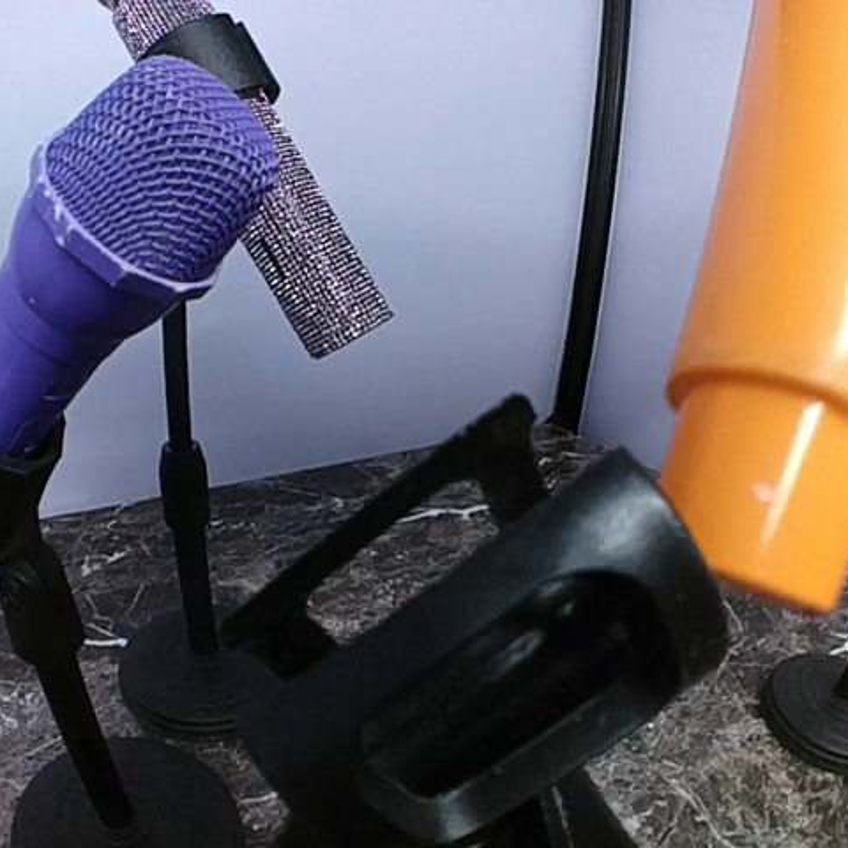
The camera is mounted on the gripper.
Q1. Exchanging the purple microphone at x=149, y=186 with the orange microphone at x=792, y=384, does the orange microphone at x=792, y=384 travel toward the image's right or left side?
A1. left

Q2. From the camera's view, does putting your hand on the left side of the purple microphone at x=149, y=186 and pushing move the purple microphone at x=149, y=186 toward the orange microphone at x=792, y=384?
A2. yes

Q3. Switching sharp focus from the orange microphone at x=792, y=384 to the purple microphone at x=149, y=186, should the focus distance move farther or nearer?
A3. farther

